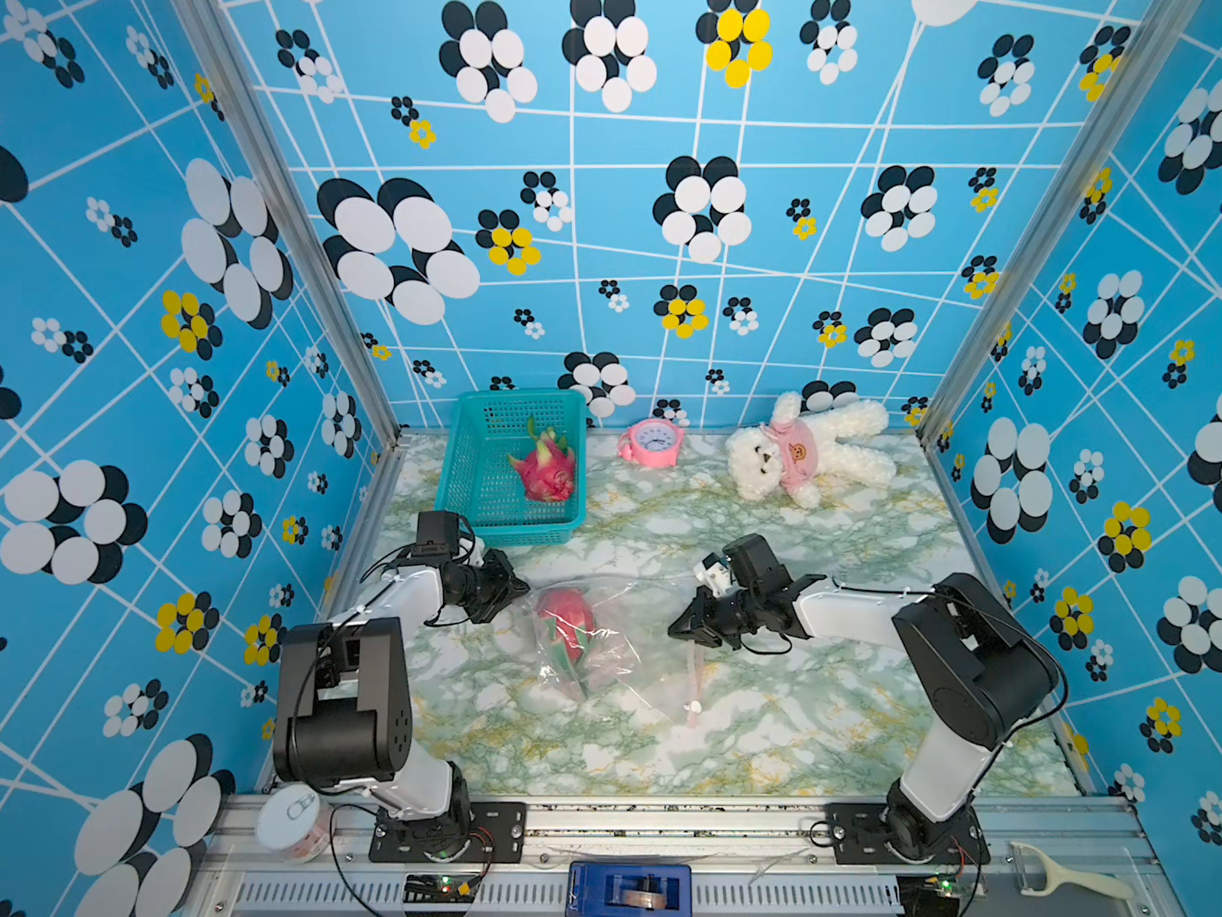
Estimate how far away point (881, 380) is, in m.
1.156
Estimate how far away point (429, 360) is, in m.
1.138
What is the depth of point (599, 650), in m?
0.909
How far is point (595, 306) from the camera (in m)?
1.043
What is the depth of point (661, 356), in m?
1.137
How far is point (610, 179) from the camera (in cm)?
87.4
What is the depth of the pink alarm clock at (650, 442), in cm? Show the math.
Real span ≈ 13.8 cm
Endpoints: (618, 442), (683, 442)
Span in pixels = 683 − 618 = 65 px
Focal length ≈ 560 px
Distance from the camera = focal length × real span ÷ span in pixels = 560 × 13.8 ÷ 65 = 118.9 cm
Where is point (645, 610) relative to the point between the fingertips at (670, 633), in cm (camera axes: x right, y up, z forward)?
-3.7, 2.3, 5.9
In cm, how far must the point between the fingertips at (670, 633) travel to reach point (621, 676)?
10.8
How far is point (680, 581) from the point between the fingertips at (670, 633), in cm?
11.0
